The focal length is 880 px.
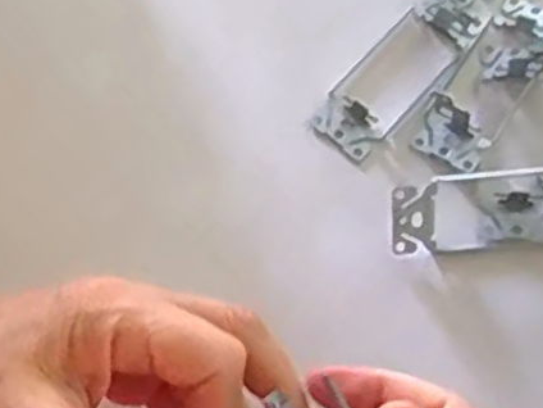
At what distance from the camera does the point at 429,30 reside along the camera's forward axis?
0.463m

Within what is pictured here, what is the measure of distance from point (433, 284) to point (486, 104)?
96mm

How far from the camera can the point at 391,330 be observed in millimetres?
395

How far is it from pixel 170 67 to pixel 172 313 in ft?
0.626

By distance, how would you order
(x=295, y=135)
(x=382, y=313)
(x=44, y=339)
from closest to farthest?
(x=44, y=339) → (x=382, y=313) → (x=295, y=135)

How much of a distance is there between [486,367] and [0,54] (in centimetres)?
28.4

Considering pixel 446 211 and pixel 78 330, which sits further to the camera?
pixel 446 211

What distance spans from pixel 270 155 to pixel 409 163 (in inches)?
2.67

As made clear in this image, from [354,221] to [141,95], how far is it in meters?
0.129

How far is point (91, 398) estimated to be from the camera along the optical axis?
1.007 ft

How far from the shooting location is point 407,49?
458 millimetres

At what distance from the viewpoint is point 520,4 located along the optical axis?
1.544 ft

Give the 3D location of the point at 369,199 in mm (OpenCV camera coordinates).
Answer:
(46, -2, 423)

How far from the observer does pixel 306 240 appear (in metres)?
0.417

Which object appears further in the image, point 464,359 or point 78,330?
point 464,359

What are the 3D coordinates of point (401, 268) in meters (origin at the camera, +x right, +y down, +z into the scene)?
(0.059, 0.030, 0.413)

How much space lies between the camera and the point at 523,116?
45.2 centimetres

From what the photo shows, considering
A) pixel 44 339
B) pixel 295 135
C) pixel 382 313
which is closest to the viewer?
pixel 44 339

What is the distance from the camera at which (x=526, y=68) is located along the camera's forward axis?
44.5 cm

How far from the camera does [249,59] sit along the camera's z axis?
46.2cm

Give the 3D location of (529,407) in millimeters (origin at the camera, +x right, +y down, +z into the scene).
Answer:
(112, 88, 397)

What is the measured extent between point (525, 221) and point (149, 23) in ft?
0.712
